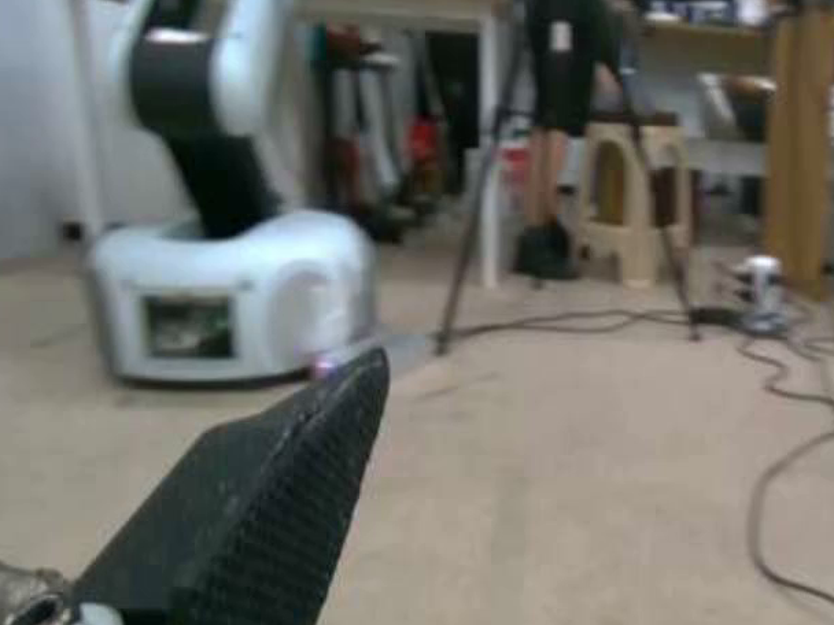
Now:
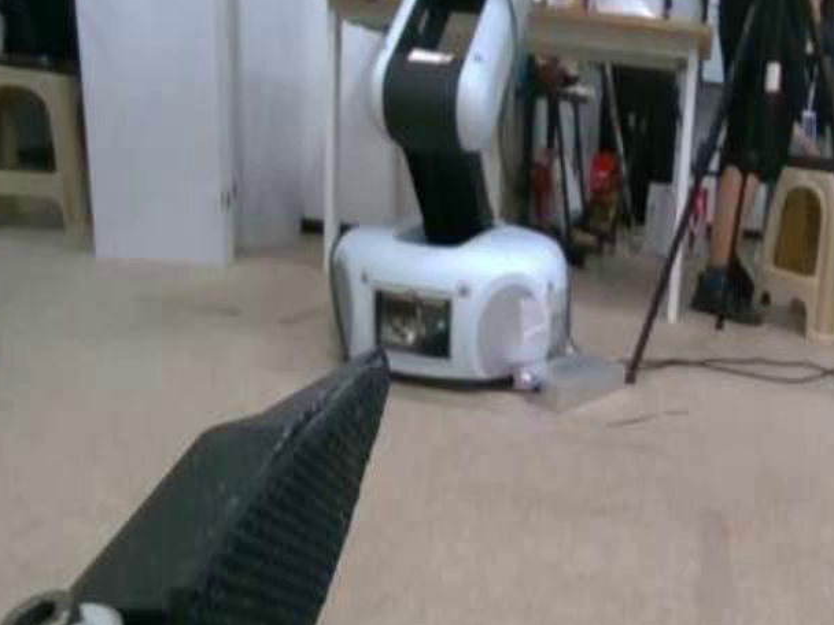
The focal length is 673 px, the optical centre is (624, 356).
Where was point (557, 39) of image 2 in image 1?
[341, 7]
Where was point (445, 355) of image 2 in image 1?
[230, 355]
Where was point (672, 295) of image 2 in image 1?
[487, 260]
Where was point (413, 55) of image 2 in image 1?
[161, 35]
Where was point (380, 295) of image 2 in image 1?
[148, 300]
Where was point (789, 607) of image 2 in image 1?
[578, 542]
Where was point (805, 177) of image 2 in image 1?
[611, 131]
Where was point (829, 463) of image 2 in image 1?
[630, 403]
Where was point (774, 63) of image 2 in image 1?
[560, 23]
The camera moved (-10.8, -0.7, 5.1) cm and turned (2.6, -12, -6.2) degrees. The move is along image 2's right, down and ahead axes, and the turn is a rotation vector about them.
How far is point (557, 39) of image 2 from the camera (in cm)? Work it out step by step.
Same point in image 1: (341, 7)
Lens distortion: small, but non-square pixels can throw off triangulation
Estimated depth ~ 193.8 cm
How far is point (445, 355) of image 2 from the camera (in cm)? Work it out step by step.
Same point in image 1: (230, 355)
Lens distortion: small
Corrected for the turn = (230, 355) rotated by (-2.6, 12, 6.2) degrees = (401, 353)
Shift in x = 401 - 445 = -44 px
Pixels from centre = 401 - 624 = -223 px
Depth = (focal length * move right - pixels from centre * move ahead) / shift = (673 * (-10.8) - (-223) * 5.1) / (-44) = (-7268.4 - (-1137.3)) / (-44) = -6131.1 / (-44) = 139.3 cm
